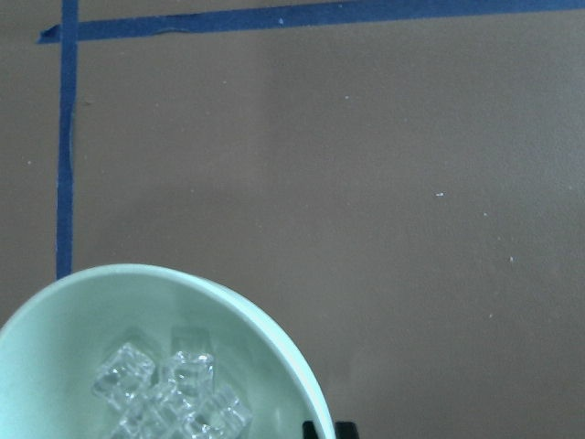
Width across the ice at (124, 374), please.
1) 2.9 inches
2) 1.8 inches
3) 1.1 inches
3
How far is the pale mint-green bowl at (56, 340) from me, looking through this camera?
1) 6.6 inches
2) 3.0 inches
1
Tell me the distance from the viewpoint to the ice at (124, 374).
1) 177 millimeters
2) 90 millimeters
1
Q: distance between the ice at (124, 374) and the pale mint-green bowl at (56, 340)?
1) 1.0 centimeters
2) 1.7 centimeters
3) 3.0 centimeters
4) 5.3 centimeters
3
